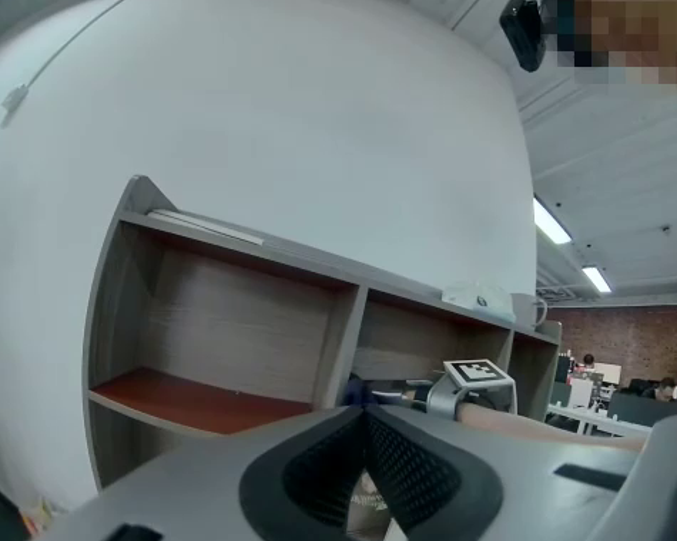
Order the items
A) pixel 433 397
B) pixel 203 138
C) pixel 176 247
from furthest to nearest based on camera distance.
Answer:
pixel 203 138 > pixel 176 247 > pixel 433 397

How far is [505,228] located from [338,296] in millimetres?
583

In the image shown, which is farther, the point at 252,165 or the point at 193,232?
the point at 252,165

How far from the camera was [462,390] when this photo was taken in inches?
6.62

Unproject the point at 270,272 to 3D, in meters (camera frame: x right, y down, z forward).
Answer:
(-0.103, 0.002, 0.321)

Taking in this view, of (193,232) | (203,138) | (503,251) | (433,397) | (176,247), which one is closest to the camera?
(433,397)

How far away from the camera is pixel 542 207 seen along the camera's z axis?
144.7 centimetres

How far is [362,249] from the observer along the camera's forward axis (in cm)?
40.4

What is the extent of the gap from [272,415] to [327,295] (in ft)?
0.683

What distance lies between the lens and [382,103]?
486 millimetres

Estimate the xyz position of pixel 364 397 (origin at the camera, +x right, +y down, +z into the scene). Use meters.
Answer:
(0.028, 0.150, 0.223)

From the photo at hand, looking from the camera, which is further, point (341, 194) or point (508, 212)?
point (508, 212)

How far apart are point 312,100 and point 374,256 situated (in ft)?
1.266

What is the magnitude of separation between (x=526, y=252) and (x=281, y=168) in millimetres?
769

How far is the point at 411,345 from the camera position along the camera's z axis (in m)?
0.403

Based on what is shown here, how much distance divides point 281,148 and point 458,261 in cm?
45.7

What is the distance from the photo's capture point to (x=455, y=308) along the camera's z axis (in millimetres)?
283

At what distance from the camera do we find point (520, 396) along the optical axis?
0.398 m

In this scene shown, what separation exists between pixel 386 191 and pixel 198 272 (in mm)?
387

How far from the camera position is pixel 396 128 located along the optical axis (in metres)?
0.483

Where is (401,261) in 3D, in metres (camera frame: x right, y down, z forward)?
(0.126, -0.020, 0.423)

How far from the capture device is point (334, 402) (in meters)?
0.222

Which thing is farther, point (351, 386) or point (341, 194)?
point (341, 194)
